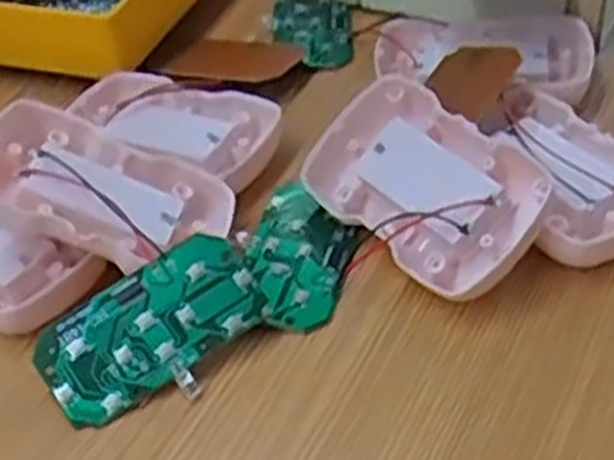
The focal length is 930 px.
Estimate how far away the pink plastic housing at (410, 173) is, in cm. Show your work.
Opposite edges: (338, 115), (520, 259)
True size: about 8.2 cm
Size in the image = sqrt((520 - 338)^2 + (259 - 115)^2) = 232 px
Distance from the camera = focal length * true size / size in the image = 930 * 8.2 / 232 = 32.9 cm
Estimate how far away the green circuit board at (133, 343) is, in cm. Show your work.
Opposite edges: (49, 394), (251, 273)
True size: about 7.6 cm
Size in the image = sqrt((251 - 49)^2 + (394 - 273)^2) = 235 px
Distance from the camera = focal length * true size / size in the image = 930 * 7.6 / 235 = 30.1 cm
